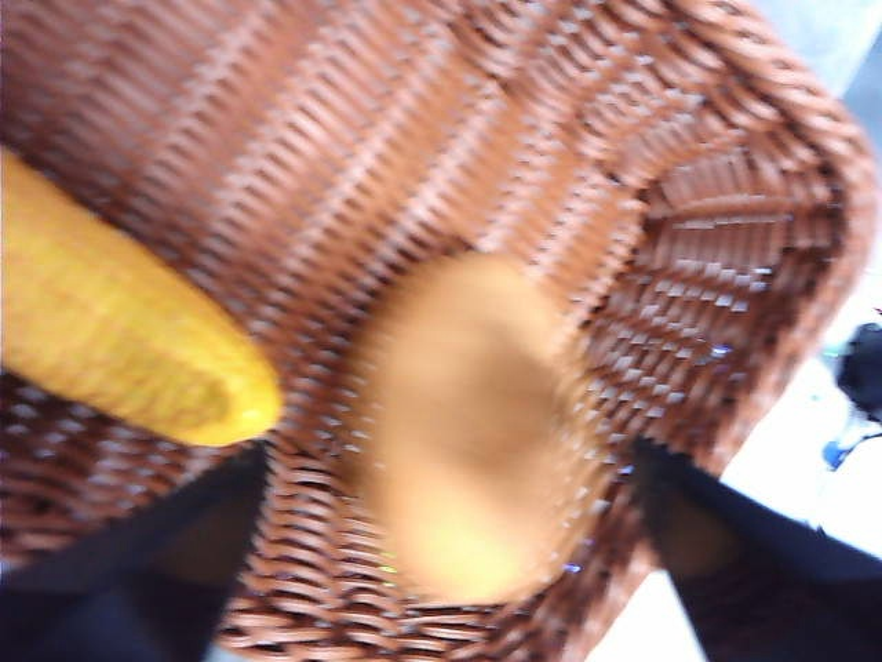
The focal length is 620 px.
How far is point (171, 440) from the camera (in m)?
0.187
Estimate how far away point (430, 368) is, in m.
0.194
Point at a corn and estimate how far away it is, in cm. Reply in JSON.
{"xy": [124, 316], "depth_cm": 15.9}
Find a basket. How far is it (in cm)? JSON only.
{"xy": [688, 207], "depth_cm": 23.1}
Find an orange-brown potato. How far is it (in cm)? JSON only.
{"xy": [476, 428], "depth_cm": 19.7}
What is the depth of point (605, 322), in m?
0.244
